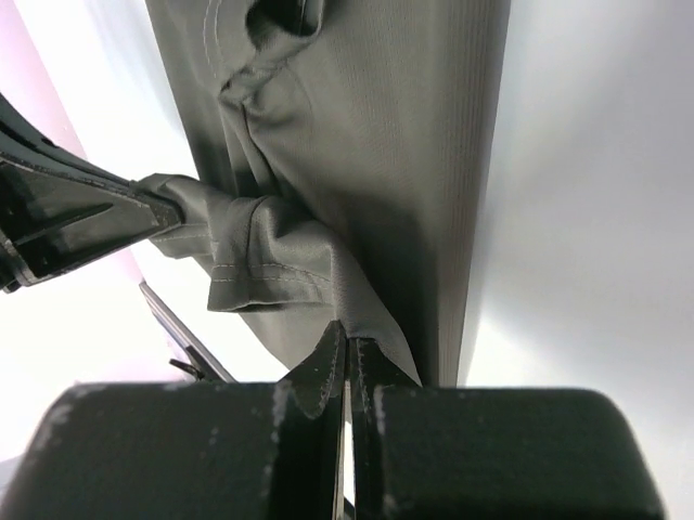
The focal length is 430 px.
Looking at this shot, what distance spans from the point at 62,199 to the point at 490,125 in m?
0.223

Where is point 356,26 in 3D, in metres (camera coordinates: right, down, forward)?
(0.003, -0.079, 0.141)

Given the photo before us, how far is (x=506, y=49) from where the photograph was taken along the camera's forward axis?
0.366 ft

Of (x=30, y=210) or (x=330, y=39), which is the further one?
(x=30, y=210)

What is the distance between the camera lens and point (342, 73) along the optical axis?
0.519ft

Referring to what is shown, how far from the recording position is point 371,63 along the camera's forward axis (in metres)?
0.145

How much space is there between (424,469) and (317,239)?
0.540 feet

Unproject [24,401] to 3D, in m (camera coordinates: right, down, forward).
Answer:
(-0.573, 0.253, 0.729)

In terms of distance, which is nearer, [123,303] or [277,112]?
[277,112]

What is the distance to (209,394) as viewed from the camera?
0.039 meters

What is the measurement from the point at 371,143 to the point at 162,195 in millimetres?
141

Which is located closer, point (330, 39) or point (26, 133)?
point (330, 39)

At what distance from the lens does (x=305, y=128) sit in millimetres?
196

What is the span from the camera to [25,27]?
0.540 m

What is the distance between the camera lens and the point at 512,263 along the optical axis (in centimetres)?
14.6

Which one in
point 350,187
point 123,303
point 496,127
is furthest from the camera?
point 123,303

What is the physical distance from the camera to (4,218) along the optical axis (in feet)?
0.707

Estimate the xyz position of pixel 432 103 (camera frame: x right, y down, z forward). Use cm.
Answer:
(2.8, -5.1, 13.7)

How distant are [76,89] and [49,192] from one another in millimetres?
362

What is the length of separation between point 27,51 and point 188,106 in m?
0.485

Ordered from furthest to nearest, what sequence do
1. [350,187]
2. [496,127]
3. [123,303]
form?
[123,303] → [350,187] → [496,127]

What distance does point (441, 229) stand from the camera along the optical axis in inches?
6.41

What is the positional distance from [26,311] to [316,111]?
28.77 inches
